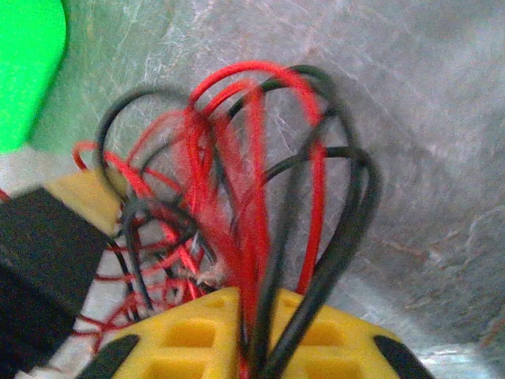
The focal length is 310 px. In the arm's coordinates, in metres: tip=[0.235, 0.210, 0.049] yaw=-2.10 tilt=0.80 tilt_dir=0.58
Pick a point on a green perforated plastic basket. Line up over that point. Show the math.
Green perforated plastic basket: at (32, 24)
Spot straight below the gripper: (315, 270)
Error right in the picture ≈ -0.216 m
Error up in the picture ≈ 0.134 m
Picture right, in the arm's axes = (cos(yaw), sin(yaw)) = (cos(-2.10), sin(-2.10)) = (-0.505, -0.863)
Picture up, in the arm's axes = (-sin(yaw), cos(yaw)) = (0.863, -0.505)
Move = error right × picture right + error up × picture up = -0.216 × (-0.505, -0.863) + 0.134 × (0.863, -0.505) = (0.225, 0.119) m
New position = tip + move = (0.235, 0.210) + (0.225, 0.119) = (0.460, 0.329) m
Length of the move = √(0.225² + 0.119²) = 0.255 m
Lined up already (within 0.02 m)? 0.255 ≥ 0.02, so no
